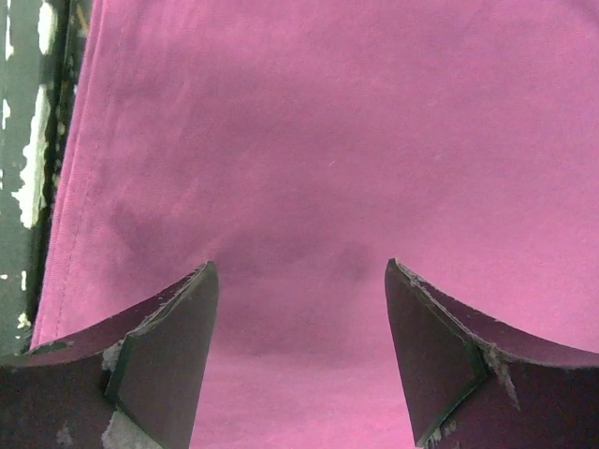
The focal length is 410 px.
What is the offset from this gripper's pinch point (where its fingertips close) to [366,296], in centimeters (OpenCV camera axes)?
(3.0, 1.5, 3.5)

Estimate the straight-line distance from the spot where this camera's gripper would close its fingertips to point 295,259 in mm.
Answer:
14

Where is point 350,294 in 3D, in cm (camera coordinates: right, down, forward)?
(2.3, 3.1, 18.1)

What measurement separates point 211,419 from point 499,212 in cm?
17.1

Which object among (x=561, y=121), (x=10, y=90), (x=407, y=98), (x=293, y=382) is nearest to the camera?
(x=10, y=90)

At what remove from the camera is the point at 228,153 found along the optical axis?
133 millimetres

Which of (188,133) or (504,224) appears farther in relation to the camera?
(504,224)

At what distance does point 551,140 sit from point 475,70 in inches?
2.08

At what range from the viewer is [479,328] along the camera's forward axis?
0.279 ft

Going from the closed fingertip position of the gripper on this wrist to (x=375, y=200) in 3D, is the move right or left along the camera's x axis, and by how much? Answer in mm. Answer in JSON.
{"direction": "right", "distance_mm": 29}

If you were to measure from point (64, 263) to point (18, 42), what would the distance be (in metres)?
0.070

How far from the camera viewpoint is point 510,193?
0.173m

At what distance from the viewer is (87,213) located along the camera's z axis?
0.132 m

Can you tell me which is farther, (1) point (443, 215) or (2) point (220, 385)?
(2) point (220, 385)

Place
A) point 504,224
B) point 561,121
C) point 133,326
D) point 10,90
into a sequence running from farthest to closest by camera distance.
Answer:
point 504,224 → point 561,121 → point 10,90 → point 133,326

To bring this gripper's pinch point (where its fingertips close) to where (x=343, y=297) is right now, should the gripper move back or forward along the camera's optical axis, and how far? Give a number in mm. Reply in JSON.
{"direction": "forward", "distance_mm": 32}

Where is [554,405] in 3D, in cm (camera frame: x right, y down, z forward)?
(3.3, 2.3, 5.1)

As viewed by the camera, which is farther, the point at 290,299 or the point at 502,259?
the point at 502,259

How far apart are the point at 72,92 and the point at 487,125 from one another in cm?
14.1

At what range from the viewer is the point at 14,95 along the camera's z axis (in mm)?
110

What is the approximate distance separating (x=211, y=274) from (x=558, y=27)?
0.482ft

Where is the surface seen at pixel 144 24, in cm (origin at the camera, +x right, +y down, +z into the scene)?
(-4.1, -5.3, 10.8)

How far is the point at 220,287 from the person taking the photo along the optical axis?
161mm

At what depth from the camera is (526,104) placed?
0.151m

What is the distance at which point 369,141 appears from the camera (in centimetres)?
14.3

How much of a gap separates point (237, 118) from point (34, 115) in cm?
5.7

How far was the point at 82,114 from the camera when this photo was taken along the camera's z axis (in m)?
0.116
